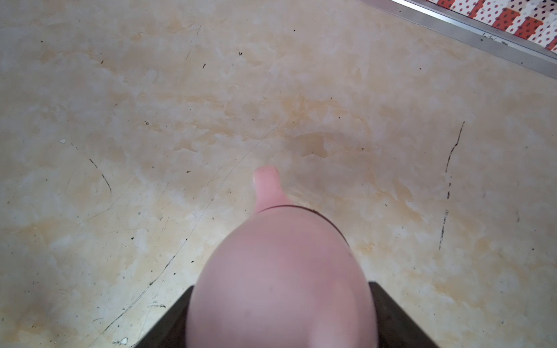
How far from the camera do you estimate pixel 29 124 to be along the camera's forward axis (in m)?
0.273

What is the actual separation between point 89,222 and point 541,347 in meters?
0.497

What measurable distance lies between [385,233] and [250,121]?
0.643 feet

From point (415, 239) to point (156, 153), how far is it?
309 millimetres

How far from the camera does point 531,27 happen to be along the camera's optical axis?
299mm

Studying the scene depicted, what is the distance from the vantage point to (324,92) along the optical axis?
0.919ft

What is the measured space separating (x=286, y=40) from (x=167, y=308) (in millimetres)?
325

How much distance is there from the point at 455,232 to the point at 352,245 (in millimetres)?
118

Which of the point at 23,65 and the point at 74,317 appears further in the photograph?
the point at 23,65

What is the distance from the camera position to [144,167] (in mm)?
263

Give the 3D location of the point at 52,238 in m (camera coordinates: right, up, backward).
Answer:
(-0.249, -0.066, -0.249)

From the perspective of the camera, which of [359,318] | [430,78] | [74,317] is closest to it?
[359,318]

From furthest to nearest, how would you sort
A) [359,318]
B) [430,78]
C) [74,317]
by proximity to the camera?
[430,78]
[74,317]
[359,318]

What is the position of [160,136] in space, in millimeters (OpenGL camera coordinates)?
(-141, 41, -270)

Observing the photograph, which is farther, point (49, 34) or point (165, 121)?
point (49, 34)

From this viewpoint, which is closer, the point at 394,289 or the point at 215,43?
the point at 394,289

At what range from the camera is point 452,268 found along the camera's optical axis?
241 millimetres

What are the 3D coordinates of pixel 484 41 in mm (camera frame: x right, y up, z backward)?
(286, 172, -310)

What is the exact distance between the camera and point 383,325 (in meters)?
0.074

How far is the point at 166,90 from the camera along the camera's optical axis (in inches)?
11.05

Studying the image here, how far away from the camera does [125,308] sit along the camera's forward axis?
0.235 meters

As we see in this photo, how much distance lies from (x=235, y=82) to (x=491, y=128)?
1.045 feet

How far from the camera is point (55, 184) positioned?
260mm
